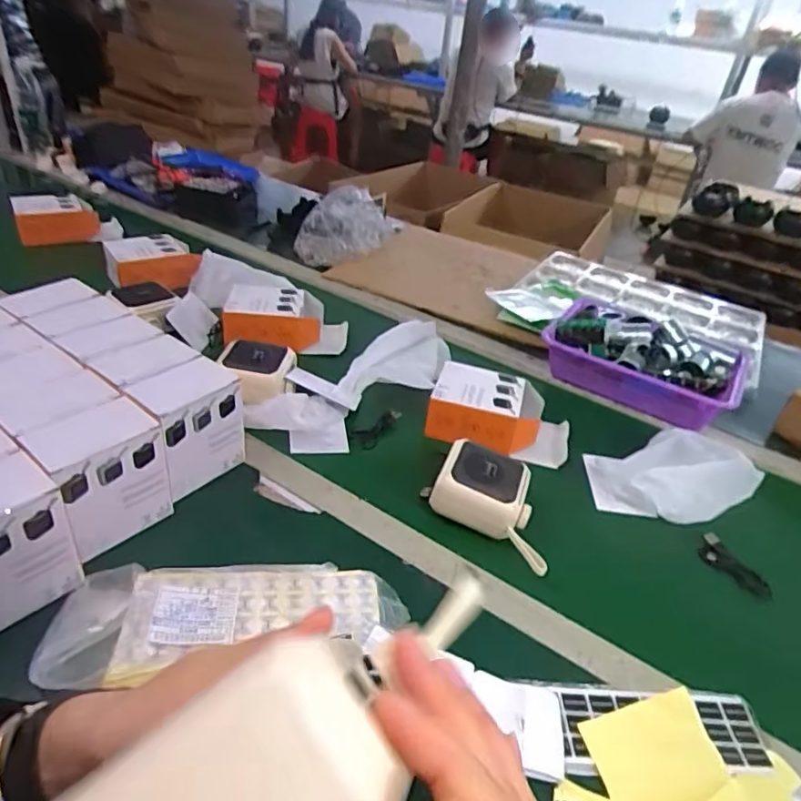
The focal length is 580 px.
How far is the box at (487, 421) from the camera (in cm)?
75.9
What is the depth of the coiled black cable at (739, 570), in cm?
61.6
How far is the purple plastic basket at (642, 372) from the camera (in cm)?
87.3
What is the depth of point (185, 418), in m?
0.578
